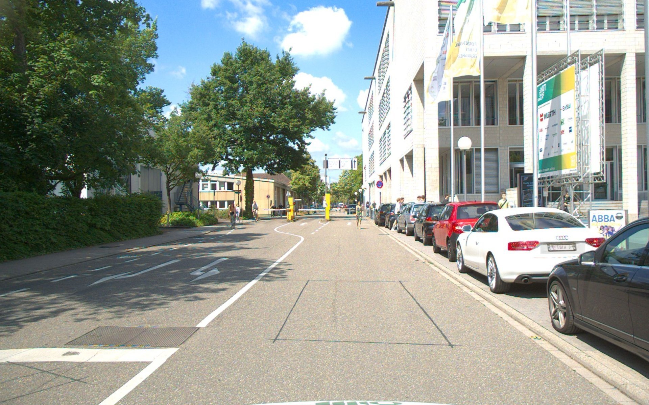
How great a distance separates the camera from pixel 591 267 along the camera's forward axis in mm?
5684

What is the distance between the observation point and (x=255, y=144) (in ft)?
197

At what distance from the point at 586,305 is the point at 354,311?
3246 mm

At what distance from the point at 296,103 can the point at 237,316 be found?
49927 mm

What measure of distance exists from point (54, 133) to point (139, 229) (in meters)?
9.01

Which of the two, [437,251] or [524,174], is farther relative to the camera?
[524,174]

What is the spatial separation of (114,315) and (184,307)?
39.6 inches

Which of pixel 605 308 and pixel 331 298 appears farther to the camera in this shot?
pixel 331 298

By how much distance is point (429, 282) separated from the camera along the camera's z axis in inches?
431

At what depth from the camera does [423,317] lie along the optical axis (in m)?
7.59

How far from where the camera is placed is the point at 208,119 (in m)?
58.0

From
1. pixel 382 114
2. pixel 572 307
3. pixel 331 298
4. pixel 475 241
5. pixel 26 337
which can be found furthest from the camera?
pixel 382 114

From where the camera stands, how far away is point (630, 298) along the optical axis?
4.91 metres

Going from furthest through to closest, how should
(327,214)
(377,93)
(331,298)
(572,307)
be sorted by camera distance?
(377,93)
(327,214)
(331,298)
(572,307)

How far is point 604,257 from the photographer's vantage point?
567 centimetres

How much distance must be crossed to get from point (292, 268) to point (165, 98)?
77.7 feet

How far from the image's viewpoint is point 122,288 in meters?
11.0

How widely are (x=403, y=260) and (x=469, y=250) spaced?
12.9ft

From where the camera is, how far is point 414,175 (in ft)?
117

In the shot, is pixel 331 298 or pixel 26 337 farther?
pixel 331 298

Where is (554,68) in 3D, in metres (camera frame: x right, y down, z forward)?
(7.11, -3.95, 17.25)

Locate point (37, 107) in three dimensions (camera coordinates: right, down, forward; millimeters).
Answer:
(-11781, -3543, 21998)

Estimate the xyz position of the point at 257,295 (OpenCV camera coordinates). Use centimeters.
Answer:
(-125, 160, 946)
